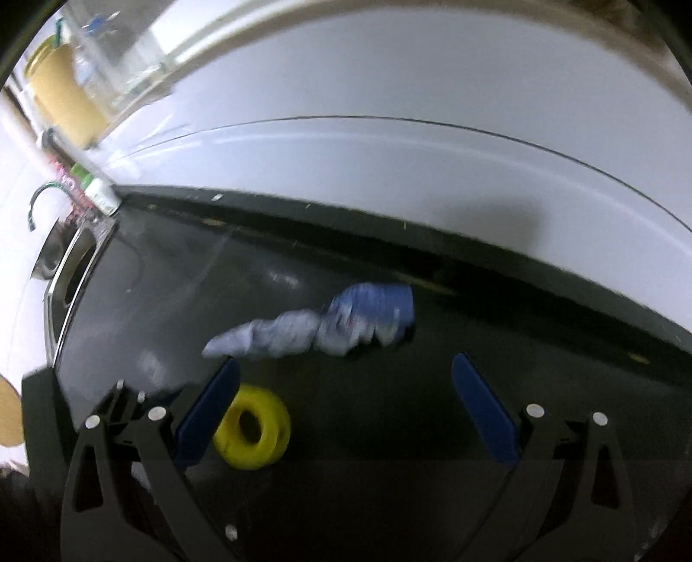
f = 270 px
excess range of the spot at pixel [260, 292] relative to the spot at pixel [398, 440] (inches)	2.9
excess range of the spot at pixel [284, 288] relative to the spot at pixel [261, 101] (inches)	3.3
excess range of the spot at pixel [266, 495] relative to the spot at pixel [426, 70] (inches)	2.3
Euclidean the spot at pixel [266, 495]–the spot at pixel [398, 440] (inches)	4.1
depth to the spot at pixel [557, 285] (inches)	5.1
distance the spot at pixel [260, 292] to the spot at pixel [261, 101] (inches)	5.8
